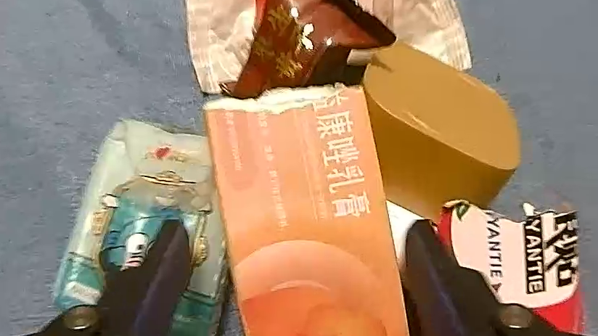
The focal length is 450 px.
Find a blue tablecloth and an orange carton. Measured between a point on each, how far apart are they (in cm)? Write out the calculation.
Blue tablecloth: pixel (11, 37), depth ≈ 19.5 cm
Orange carton: pixel (316, 269), depth ≈ 11.5 cm
Difference across the image ≈ 17.4 cm
Depth difference = 19.5 - 11.5 = 8.0 cm
Distance = √(difference across the image² + depth difference²) = √(17.4² + 8.0²) = 19.2 cm
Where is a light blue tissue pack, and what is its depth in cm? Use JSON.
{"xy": [149, 204], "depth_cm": 14.3}
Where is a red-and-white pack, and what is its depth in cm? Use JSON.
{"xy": [526, 262], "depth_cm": 11.6}
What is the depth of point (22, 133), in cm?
17.0
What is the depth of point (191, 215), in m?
0.140
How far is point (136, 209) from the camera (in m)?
0.141
